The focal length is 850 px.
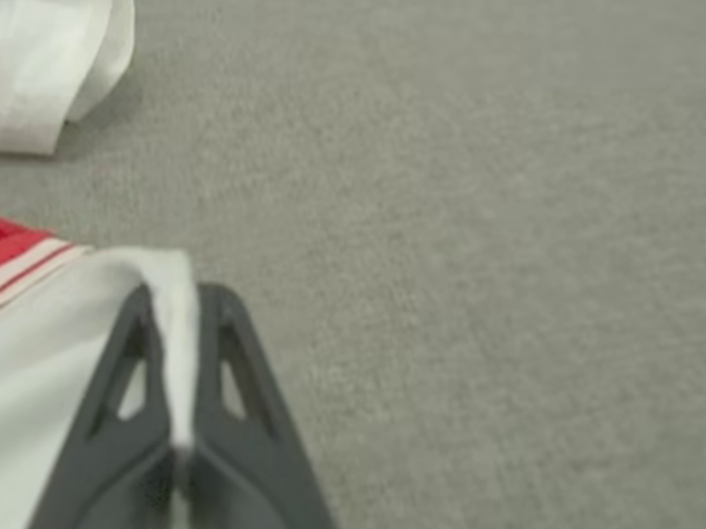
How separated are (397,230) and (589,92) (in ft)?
0.269

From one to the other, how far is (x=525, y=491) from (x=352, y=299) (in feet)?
0.183

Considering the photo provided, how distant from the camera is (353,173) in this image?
226 mm

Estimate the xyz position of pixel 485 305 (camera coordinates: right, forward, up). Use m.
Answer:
(0.028, 0.191, -0.009)

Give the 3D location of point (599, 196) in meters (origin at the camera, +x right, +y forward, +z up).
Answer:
(0.058, 0.218, 0.016)

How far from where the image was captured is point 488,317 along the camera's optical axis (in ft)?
0.617

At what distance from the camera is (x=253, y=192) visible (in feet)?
0.727

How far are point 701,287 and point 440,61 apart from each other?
11.1 centimetres

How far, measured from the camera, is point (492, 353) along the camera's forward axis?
181mm

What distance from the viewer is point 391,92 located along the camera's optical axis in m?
0.256

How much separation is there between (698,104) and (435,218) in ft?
0.284

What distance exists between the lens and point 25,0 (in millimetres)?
237

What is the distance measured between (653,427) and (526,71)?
0.128m

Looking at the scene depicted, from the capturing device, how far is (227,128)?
0.244m

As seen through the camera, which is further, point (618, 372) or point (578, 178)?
point (578, 178)

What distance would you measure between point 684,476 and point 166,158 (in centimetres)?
14.8

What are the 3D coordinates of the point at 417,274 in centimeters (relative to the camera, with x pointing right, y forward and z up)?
(1.4, 19.8, -0.2)

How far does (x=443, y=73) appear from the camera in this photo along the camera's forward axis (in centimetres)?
26.5

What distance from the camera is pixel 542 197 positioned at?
0.217 metres
